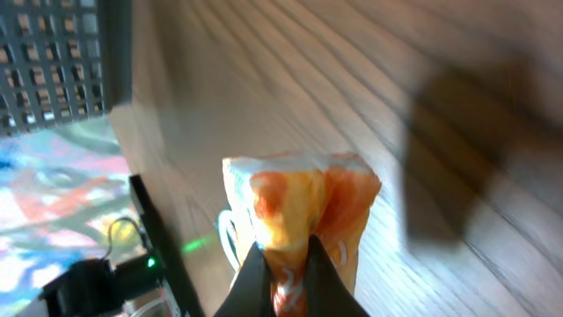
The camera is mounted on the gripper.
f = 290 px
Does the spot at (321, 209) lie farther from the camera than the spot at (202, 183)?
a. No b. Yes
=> a
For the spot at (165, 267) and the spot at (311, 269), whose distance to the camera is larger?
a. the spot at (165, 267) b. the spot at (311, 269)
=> a
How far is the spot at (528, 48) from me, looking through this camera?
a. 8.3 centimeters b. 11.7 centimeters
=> a
